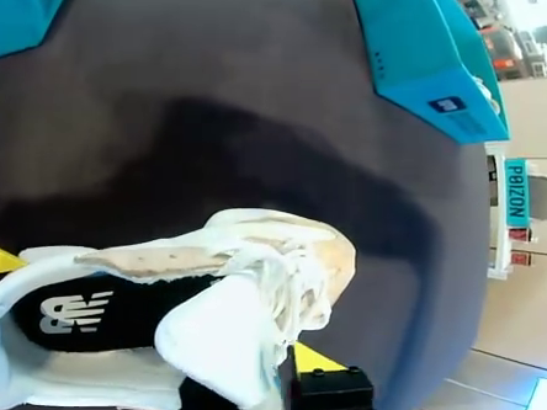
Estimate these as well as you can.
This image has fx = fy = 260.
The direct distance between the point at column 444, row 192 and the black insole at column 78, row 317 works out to 22.3in.
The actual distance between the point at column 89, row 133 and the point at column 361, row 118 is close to 11.8in.
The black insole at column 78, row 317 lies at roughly 4.7in from the camera.
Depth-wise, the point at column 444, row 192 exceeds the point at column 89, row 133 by 10.6in.
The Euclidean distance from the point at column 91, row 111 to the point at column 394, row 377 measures 21.8in.
